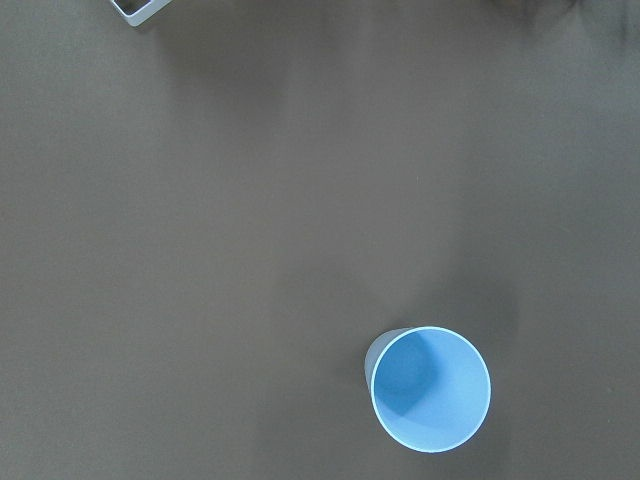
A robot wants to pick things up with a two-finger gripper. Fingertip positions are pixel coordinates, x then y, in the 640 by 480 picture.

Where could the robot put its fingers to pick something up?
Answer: [[382, 436], [456, 327]]

